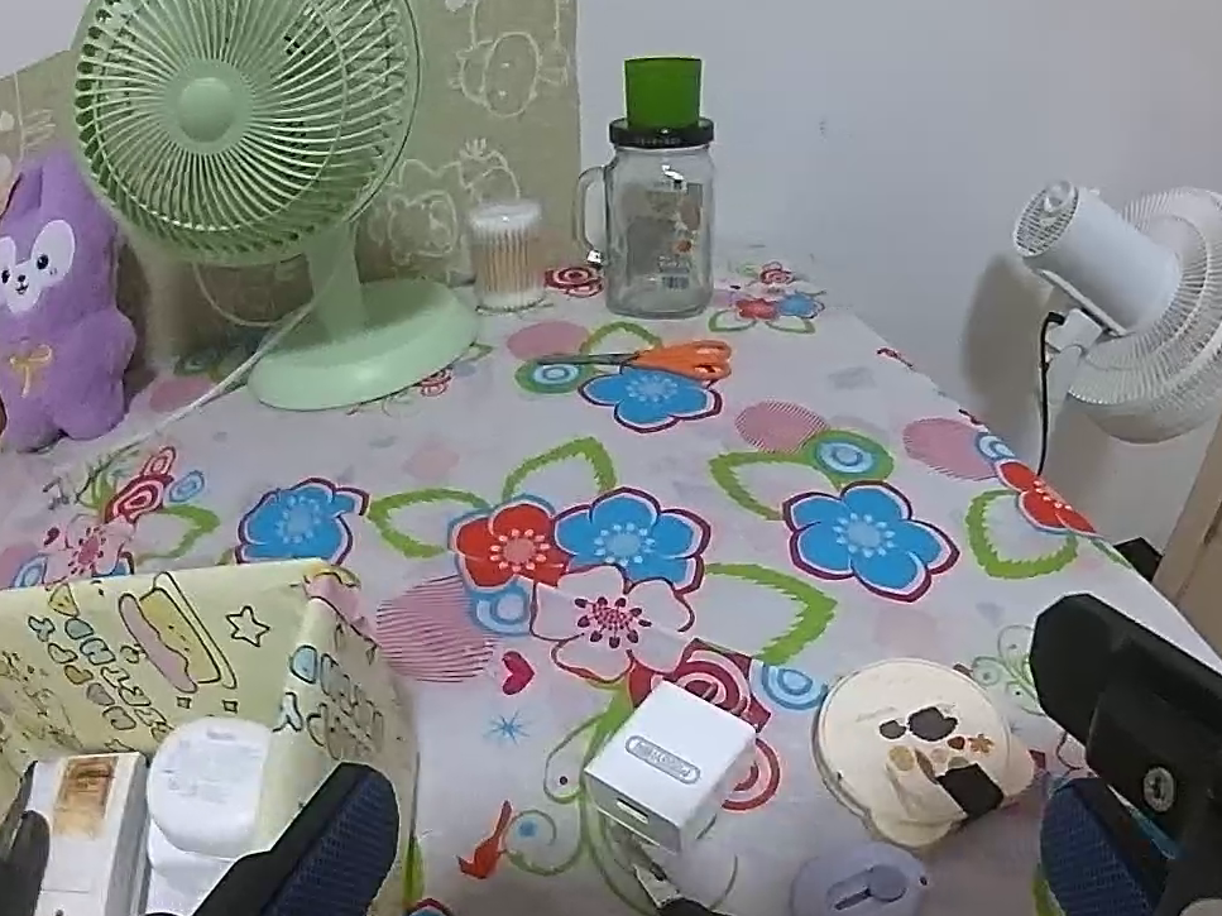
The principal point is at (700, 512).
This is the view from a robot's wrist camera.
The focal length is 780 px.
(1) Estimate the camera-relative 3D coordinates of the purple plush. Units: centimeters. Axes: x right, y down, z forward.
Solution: [-46.1, -14.8, 39.2]
